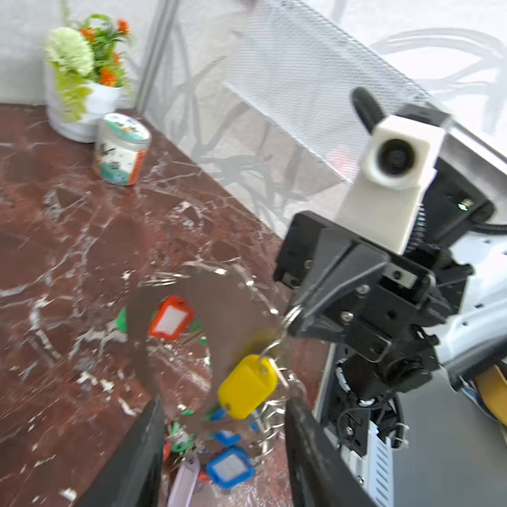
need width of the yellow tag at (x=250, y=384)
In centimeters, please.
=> About 2.1cm.
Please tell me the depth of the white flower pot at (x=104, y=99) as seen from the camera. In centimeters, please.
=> 50.0cm.
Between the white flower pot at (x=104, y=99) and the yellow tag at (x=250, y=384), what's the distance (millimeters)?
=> Close to 521mm.
